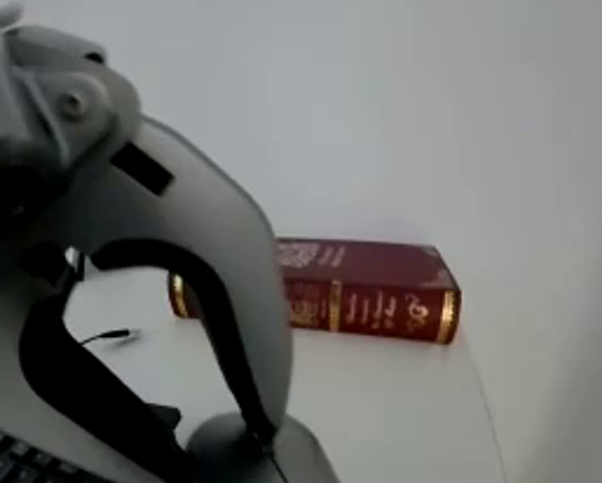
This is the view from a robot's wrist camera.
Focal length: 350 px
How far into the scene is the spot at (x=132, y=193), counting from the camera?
around 0.100 metres
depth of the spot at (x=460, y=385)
around 0.226 metres
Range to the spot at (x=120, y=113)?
around 0.091 metres
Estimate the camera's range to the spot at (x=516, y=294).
around 0.425 metres
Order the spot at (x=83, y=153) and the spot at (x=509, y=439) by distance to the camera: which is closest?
the spot at (x=83, y=153)
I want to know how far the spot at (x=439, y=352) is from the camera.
around 0.271 metres
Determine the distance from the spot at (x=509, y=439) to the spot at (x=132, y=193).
around 0.610 metres
